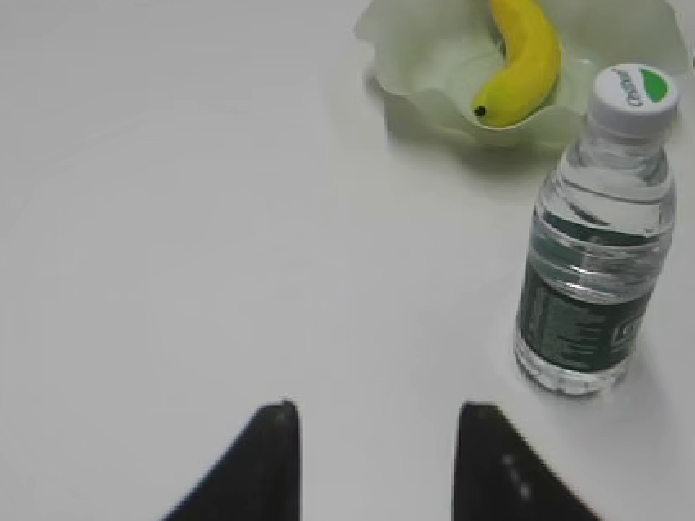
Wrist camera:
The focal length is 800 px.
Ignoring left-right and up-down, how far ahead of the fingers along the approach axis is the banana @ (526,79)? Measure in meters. about 0.421 meters
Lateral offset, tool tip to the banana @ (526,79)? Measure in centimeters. right 10.3 centimeters
